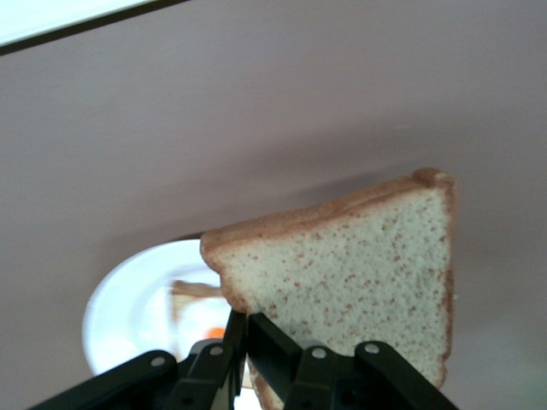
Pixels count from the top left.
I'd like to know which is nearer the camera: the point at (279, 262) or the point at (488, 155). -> The point at (279, 262).
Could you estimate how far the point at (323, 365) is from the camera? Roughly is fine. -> 4 inches.
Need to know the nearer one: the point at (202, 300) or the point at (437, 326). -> The point at (437, 326).
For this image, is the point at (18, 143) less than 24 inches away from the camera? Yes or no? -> Yes.
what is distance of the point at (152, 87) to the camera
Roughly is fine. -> 11 inches.
